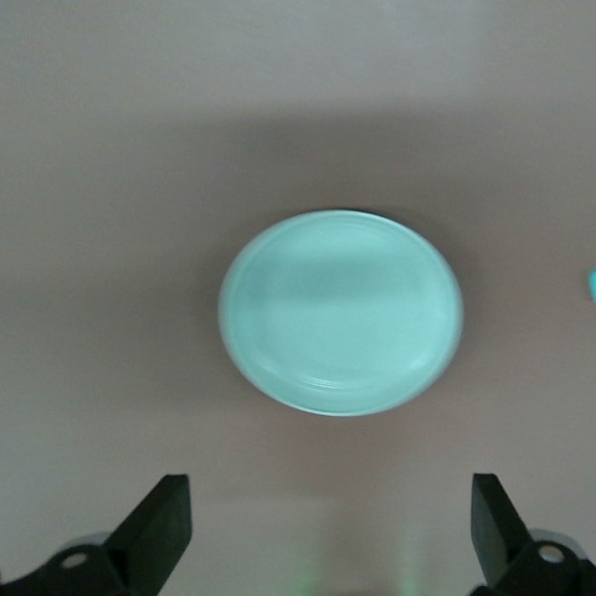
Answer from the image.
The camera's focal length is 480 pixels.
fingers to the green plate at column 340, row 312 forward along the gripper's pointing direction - 0.268m
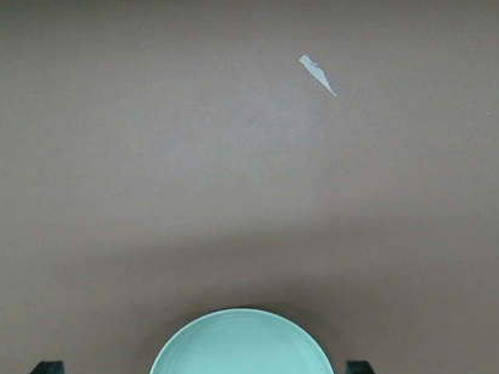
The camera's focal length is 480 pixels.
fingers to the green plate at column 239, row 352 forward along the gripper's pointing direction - 0.329m
